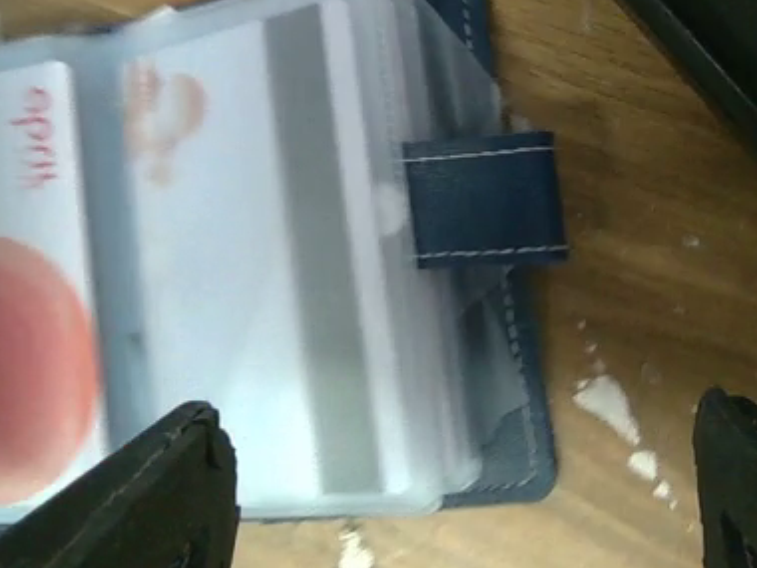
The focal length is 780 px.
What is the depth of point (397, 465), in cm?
13.1
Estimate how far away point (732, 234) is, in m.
0.136
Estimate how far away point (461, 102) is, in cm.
14.4
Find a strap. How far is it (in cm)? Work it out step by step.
Position in the image: (483, 192)
Opposite edges: (413, 210), (558, 196)
Size in pixels = sqrt((558 - 413)^2 + (210 - 196)^2) = 146 px
Physical size: about 2.4 cm
Depth = focal length * physical size / size in pixels = 780 * 2.4 / 146 = 12.8 cm
